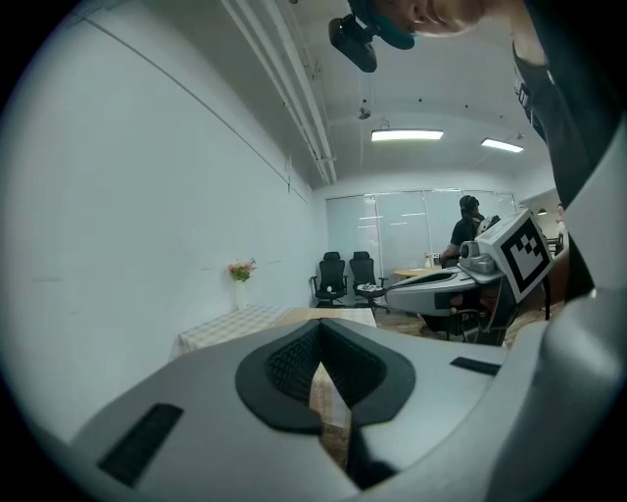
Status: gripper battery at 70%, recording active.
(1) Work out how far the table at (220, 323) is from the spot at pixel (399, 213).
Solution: about 3.23m
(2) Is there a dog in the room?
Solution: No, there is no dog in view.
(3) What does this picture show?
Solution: A fisheye view from a gripper shows its pale body and dark jaws in a white-walled room with tables, black office chairs, a vase of flowers and people nearby.
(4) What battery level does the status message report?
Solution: 70%
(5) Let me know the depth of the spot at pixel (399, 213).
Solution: about 2.72m
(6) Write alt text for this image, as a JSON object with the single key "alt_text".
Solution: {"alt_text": "Wide-angle view over a gripper's dark jaws toward a white room with office chairs, a flower vase and a device bearing a black-and-white square marker."}
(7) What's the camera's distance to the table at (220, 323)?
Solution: about 0.72m
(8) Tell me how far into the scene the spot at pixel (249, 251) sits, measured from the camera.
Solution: about 1.15m
